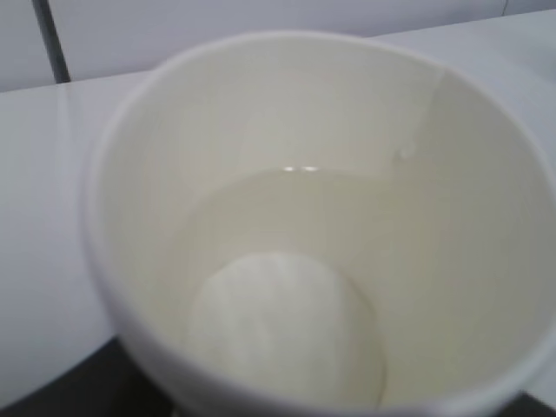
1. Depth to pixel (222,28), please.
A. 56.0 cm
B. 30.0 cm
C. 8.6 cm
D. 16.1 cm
B. 30.0 cm
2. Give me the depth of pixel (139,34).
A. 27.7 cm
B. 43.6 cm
A. 27.7 cm
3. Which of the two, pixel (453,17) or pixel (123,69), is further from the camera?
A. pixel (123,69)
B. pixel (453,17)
B. pixel (453,17)
